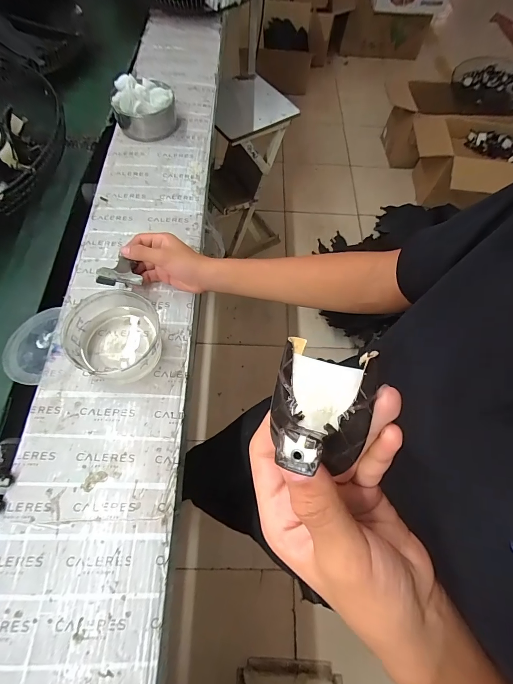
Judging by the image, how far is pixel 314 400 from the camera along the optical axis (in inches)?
6.17

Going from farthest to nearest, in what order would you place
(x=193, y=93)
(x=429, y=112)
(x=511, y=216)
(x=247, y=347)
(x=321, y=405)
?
(x=429, y=112)
(x=247, y=347)
(x=193, y=93)
(x=511, y=216)
(x=321, y=405)

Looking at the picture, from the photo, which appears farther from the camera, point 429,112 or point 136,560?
point 429,112

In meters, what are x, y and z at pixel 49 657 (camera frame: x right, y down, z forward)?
(-0.205, 0.313, 0.324)

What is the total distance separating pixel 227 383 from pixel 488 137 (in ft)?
6.23

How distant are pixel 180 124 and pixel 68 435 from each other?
2.128ft

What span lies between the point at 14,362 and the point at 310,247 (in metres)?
1.54

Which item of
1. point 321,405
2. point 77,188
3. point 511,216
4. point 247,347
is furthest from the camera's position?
point 247,347

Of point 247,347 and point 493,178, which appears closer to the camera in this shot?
point 247,347

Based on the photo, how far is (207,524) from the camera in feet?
3.71

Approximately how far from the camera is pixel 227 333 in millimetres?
1416

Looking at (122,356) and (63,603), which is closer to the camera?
(63,603)

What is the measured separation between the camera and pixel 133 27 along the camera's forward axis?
960mm

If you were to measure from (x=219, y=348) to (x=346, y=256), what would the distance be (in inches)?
40.32

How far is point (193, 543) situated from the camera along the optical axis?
3.589 ft

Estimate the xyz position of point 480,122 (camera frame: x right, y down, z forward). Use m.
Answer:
(1.200, -1.174, 1.751)

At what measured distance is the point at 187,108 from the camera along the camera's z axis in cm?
72.3

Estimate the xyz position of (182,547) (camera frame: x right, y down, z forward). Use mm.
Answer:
(-246, 680, 1081)

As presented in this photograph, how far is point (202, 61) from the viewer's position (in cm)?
80.5

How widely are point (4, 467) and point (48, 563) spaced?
4.97 inches

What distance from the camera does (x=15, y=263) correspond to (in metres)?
0.55

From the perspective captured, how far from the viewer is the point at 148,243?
49.3cm

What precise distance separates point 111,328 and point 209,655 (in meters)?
1.06
